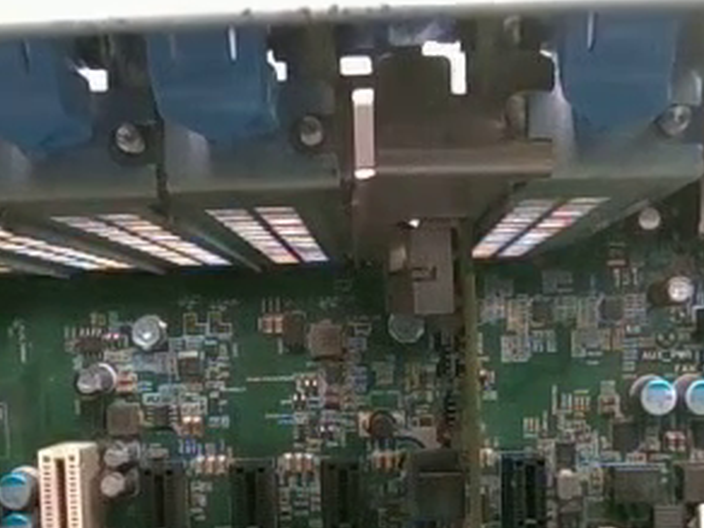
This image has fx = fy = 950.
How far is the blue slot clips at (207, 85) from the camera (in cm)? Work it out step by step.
Physical span ≈ 1.2 cm
Edge pixels: (154, 89), (276, 82)
Span in the image = √((276 − 154)² + (89 − 82)²) = 122 px
Distance = focal length × physical span ÷ span in the image = 950 × 1.2 ÷ 122 = 9.3 cm
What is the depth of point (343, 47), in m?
0.104
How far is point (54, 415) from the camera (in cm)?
21.8
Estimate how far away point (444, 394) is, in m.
0.217
